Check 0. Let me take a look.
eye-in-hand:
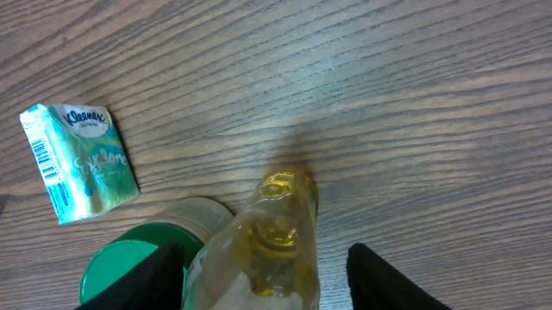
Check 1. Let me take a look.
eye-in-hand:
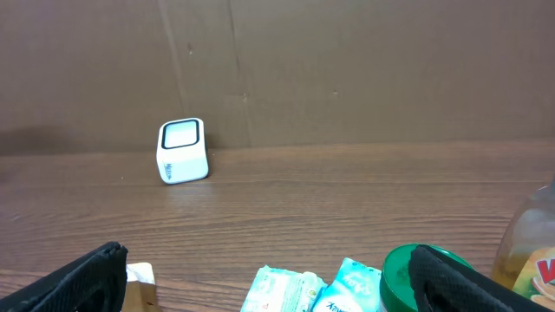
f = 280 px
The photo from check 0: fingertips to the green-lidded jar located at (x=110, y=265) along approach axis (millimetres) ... 28
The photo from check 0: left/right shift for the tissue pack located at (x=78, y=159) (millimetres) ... left: 124
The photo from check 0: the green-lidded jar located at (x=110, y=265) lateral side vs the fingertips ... left
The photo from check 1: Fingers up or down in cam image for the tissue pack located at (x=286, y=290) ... down
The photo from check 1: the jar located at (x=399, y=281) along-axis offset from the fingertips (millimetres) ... 63
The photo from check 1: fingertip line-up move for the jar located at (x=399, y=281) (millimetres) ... right: 82, down: 83
